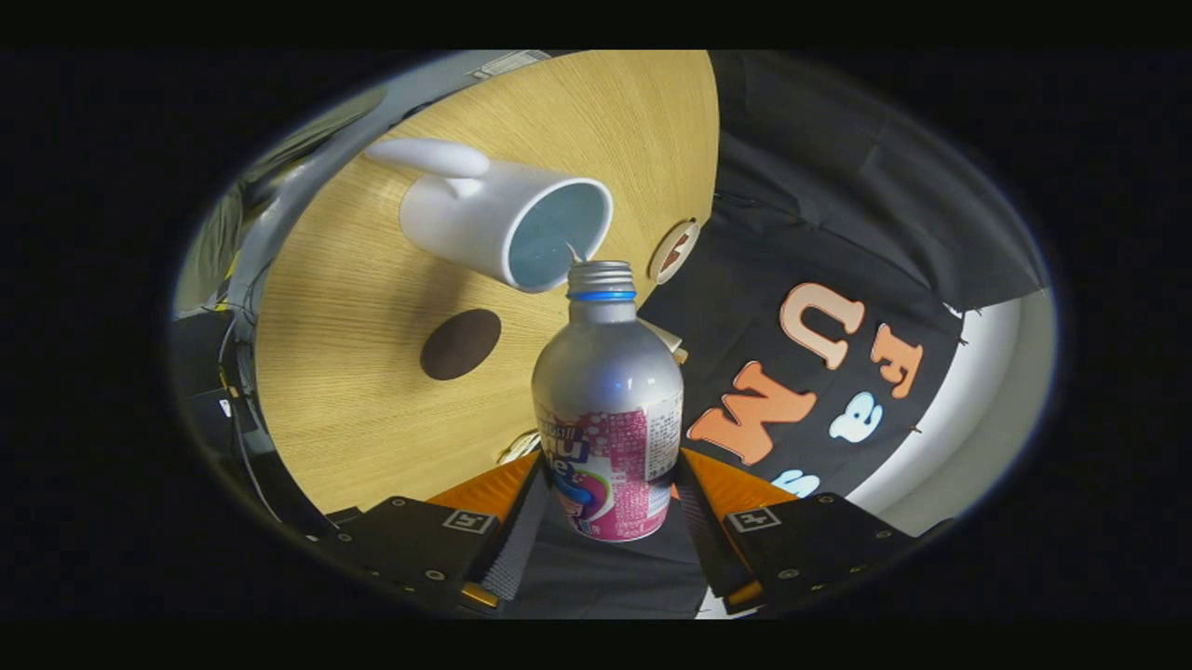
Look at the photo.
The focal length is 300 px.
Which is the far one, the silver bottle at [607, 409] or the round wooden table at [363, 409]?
I think the round wooden table.
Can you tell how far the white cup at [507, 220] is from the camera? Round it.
Roughly 12 centimeters.
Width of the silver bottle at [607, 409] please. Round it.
It measures about 6 centimeters.
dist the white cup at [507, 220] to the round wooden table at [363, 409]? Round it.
About 22 centimeters.
